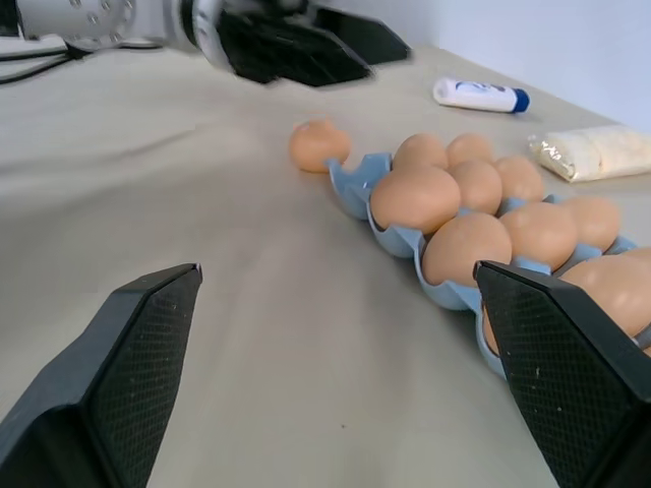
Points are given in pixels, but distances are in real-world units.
- dist the point at (131, 40) to the point at (21, 173): 11.8 cm
- dist the point at (121, 315) to the point at (343, 182): 22.8 cm
- dist the point at (286, 279) to the point at (623, 148): 41.2 cm
- the point at (286, 279) range from camera: 22.9 cm
- range to the point at (131, 40): 25.7 cm
- less depth (the point at (21, 173) vs the point at (293, 38)): the point at (293, 38)
- the point at (343, 182) camera range: 28.4 cm
